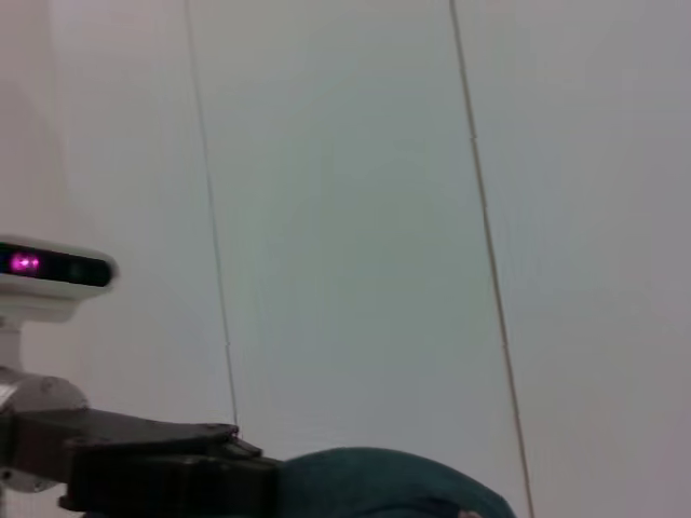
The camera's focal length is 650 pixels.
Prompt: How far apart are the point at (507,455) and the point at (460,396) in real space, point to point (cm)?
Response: 5.7 cm

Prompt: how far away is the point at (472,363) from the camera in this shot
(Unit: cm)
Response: 52.6 cm

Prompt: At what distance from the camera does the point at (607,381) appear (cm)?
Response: 45.8 cm

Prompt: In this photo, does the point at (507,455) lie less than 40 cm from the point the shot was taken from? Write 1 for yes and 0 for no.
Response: 0

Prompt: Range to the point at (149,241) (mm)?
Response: 826 mm

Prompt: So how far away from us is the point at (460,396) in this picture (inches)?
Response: 21.0 in

